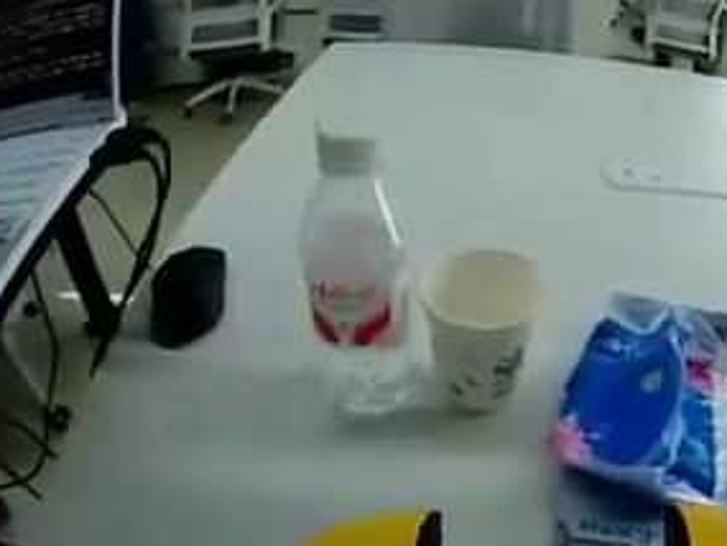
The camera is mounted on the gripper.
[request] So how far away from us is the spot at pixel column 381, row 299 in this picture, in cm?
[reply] 26.8 cm
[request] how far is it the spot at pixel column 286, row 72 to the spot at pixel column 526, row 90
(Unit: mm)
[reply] 2596 mm
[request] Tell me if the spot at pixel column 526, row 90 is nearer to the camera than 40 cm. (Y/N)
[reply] N
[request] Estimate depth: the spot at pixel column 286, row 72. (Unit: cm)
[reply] 312.5 cm
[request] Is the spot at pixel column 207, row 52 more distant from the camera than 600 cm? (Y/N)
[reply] N
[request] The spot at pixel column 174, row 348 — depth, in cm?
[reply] 38.7 cm
